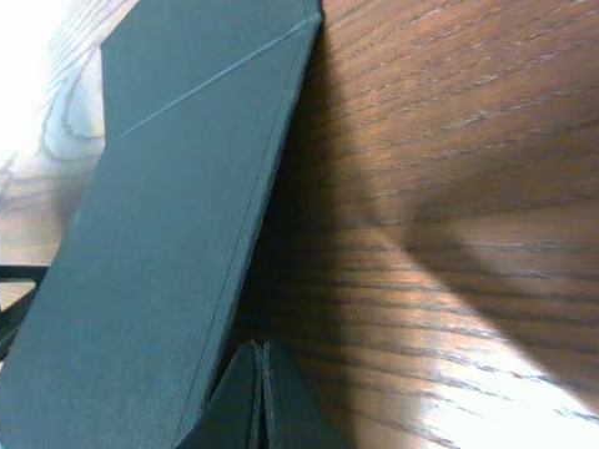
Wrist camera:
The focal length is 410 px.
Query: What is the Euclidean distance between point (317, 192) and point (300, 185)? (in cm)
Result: 1 cm.
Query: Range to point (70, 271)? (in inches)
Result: 8 in.
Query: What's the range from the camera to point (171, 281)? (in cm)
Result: 13 cm.
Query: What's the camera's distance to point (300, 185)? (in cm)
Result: 15 cm.
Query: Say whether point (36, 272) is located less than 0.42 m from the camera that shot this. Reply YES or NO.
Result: YES.
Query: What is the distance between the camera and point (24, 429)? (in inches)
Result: 6 in.
